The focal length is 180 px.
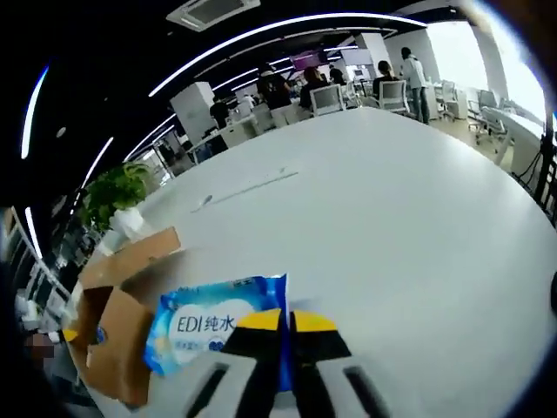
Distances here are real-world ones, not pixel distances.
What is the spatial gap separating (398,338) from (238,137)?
128.06 inches

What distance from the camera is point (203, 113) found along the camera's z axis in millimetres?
4228

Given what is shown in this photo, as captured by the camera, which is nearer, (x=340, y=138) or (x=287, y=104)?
(x=340, y=138)

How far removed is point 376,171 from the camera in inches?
11.54

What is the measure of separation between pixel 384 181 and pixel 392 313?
0.695 ft

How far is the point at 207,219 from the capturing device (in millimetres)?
378

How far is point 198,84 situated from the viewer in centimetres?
374.0

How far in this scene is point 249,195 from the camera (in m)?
0.389

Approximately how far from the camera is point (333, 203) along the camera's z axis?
26.9cm

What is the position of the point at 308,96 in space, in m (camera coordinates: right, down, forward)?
(0.297, -1.726, 2.015)

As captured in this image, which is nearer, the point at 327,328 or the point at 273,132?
the point at 327,328

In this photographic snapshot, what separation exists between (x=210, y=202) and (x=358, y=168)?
0.359 m

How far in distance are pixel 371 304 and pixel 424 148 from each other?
1.204 ft

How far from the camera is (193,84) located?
361.4cm

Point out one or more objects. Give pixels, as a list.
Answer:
- plant [118, 193]
- blue wipes pack [208, 329]
- box [109, 326]

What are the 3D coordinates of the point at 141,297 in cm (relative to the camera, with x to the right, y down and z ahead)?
(-28.9, 14.5, 26.0)

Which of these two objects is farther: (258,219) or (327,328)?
(258,219)

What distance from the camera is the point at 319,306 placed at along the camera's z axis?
16.2 cm
